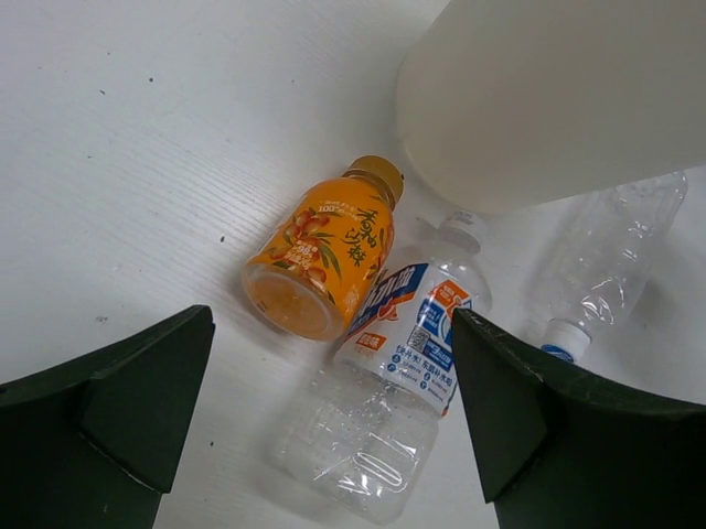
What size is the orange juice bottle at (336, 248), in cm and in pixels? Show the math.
Actual size ≈ 12.4 cm
Endpoints: (273, 322), (401, 174)
Size in the image = √((401 - 273)² + (322 - 174)²) = 196 px
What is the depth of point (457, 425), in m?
0.317
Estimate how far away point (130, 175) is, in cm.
24.8
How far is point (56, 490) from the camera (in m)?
0.073
